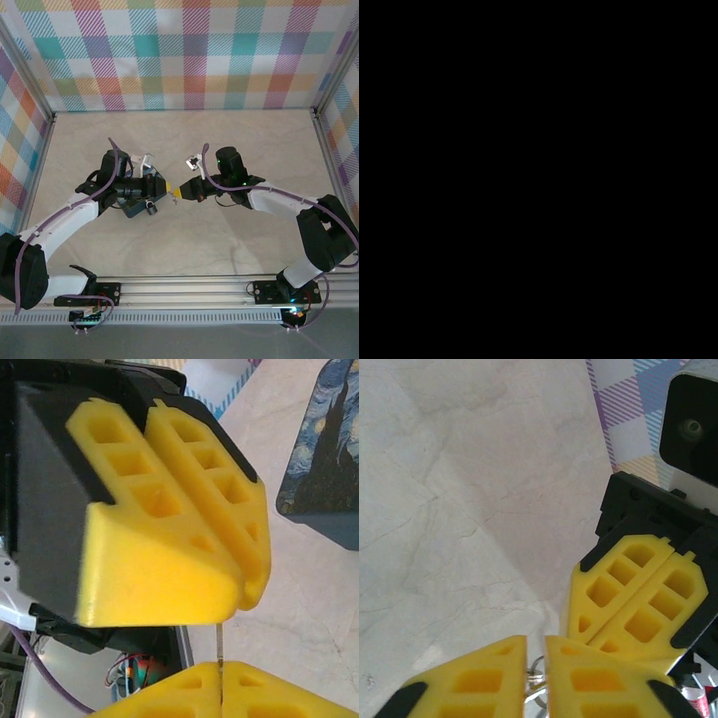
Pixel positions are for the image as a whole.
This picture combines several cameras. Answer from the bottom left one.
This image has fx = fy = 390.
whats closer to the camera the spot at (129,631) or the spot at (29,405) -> spot at (29,405)
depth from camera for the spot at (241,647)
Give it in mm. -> 352
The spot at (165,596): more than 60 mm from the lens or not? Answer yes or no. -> yes
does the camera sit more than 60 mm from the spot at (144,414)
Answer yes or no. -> yes
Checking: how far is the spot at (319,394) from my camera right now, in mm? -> 271
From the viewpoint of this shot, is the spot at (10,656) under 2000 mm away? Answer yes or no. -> no
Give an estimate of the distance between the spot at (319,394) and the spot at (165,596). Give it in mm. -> 240
